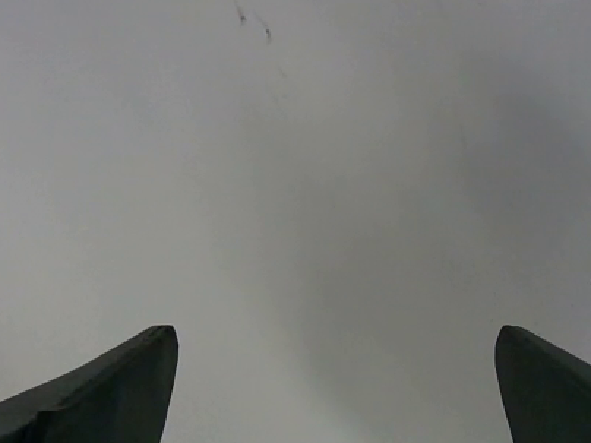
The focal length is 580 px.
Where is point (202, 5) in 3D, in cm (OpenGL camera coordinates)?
(-4.8, 11.3, -31.3)

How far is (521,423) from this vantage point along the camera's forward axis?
0.125 m

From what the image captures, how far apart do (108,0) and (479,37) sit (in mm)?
212

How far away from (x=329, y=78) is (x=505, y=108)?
3.28 inches

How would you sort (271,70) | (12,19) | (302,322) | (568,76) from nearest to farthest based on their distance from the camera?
(568,76), (302,322), (271,70), (12,19)

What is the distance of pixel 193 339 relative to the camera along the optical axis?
0.295 m

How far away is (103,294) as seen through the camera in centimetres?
32.4

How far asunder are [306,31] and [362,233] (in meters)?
0.103

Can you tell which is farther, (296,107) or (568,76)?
(296,107)

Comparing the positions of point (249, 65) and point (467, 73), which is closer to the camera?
point (467, 73)

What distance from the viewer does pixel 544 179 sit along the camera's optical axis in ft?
0.750

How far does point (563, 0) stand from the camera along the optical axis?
0.233m

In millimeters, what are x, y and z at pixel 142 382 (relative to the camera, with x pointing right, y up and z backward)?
(-33, -35, -125)

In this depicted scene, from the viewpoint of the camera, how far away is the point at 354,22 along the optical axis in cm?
27.3

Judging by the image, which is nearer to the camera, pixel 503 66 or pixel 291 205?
pixel 503 66

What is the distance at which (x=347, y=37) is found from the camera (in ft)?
0.900

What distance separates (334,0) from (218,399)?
0.202 metres

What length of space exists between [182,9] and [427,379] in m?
0.229

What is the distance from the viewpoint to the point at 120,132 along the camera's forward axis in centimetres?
32.9

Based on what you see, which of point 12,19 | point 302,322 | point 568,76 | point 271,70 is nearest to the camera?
point 568,76

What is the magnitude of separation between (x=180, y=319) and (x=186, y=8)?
0.165 m

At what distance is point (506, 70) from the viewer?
0.240m

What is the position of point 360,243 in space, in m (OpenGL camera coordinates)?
(0.030, -0.010, -0.261)
